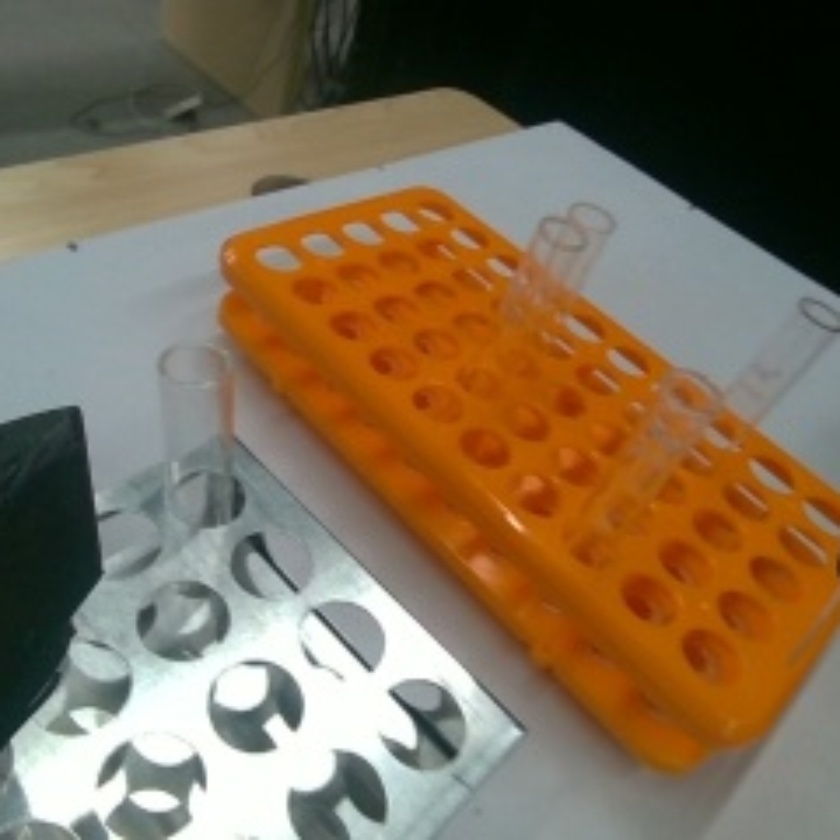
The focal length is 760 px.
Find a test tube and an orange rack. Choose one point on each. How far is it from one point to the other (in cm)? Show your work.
Test tube: pixel (813, 323), depth ≈ 22.5 cm
Orange rack: pixel (680, 631), depth ≈ 21.5 cm
Difference in the image plane ≈ 9.9 cm
Depth difference = 22.5 - 21.5 = 1.0 cm
Total distance = √(difference in the image plane² + depth difference²) = √(9.9² + 1.0²) = 10.0 cm
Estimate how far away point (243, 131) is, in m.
0.500
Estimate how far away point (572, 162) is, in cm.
53.5
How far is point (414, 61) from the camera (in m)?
1.363
